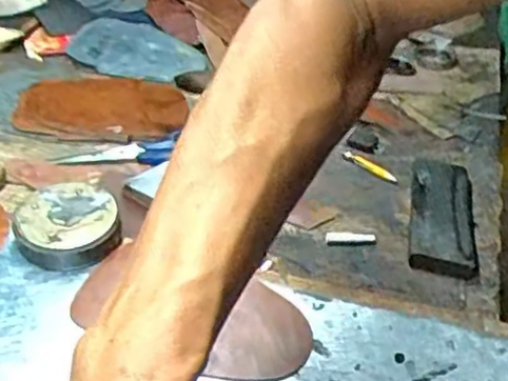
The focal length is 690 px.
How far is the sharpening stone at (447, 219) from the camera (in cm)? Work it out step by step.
Opposite edges: (442, 161), (442, 275)
Real size ≈ 10.3 cm
Size in the image = 275 - 161 = 114 px
Depth = focal length · real size / size in the image = 690 · 10.3 / 114 = 62.3 cm
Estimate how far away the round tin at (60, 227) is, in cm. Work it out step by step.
Opposite edges: (11, 227), (121, 227)
Real size ≈ 8.3 cm
Size in the image = 121 - 11 = 110 px
Depth = focal length · real size / size in the image = 690 · 8.3 / 110 = 52.1 cm
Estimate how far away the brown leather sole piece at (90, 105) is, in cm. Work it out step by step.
Opposite edges: (14, 108), (189, 108)
Real size ≈ 18.0 cm
Size in the image = 189 - 14 = 175 px
Depth = focal length · real size / size in the image = 690 · 18.0 / 175 = 71.0 cm
